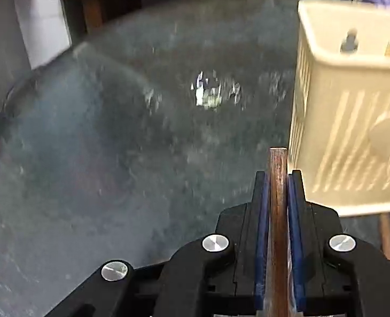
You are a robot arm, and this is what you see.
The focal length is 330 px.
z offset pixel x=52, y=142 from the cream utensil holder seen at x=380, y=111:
7 inches
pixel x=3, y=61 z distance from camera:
31 inches
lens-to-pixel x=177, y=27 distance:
19 inches
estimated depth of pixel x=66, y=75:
16 inches
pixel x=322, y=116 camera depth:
7 inches
